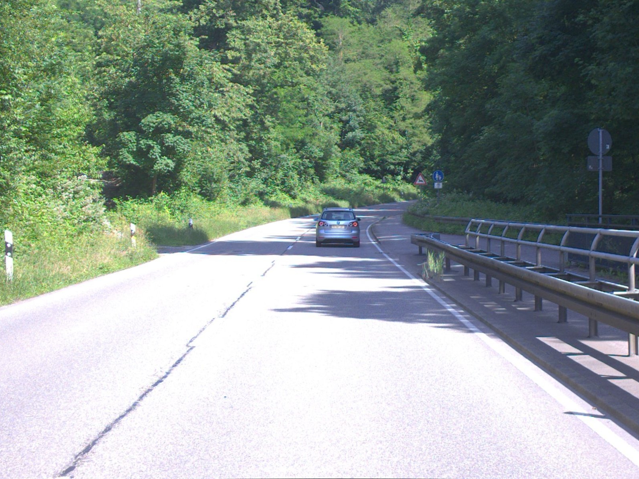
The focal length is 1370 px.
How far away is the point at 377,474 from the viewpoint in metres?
8.07

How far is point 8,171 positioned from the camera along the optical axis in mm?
28406

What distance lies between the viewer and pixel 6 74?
2587cm

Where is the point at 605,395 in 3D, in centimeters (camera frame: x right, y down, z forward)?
(227, 123, 1086)

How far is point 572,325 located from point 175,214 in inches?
1765

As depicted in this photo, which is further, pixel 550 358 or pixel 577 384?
pixel 550 358

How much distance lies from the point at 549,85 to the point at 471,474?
50233 mm

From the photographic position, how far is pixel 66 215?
41.3 m

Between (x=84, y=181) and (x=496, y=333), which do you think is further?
(x=84, y=181)

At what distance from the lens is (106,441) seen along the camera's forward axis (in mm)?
9087

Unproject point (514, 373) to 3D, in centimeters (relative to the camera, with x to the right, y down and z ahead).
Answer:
(186, 127, 1306)

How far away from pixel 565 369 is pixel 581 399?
1565mm

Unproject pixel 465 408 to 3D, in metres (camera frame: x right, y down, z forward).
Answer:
(1.15, 1.33, 10.79)

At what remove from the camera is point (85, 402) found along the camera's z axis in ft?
36.6

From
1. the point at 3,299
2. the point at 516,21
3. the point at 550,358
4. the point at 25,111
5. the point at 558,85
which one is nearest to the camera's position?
the point at 550,358

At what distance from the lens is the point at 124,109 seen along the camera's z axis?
212 ft

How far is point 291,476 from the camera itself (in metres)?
7.95

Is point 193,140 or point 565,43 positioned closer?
point 565,43

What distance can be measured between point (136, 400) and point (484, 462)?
12.1 ft

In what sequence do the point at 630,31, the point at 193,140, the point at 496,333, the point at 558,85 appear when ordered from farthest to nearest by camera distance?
the point at 193,140
the point at 558,85
the point at 630,31
the point at 496,333

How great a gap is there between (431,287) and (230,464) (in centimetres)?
1818

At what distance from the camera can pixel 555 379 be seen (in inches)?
500

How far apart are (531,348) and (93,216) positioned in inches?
1192
